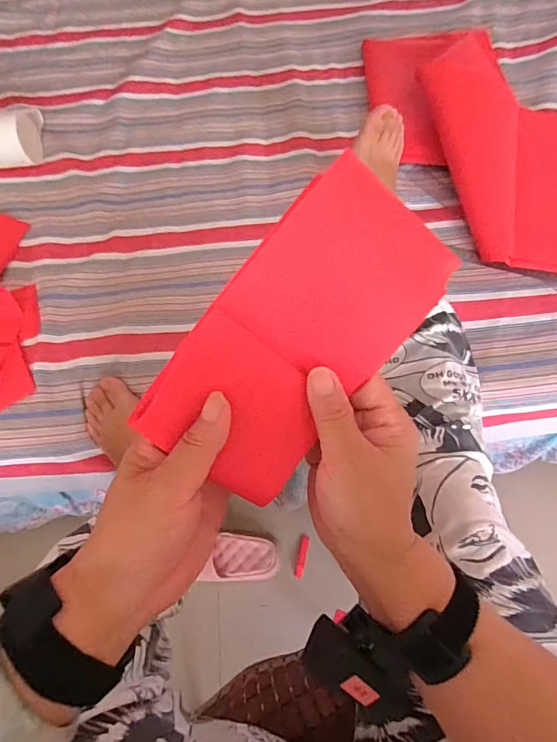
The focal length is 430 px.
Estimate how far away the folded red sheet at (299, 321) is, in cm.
23.9
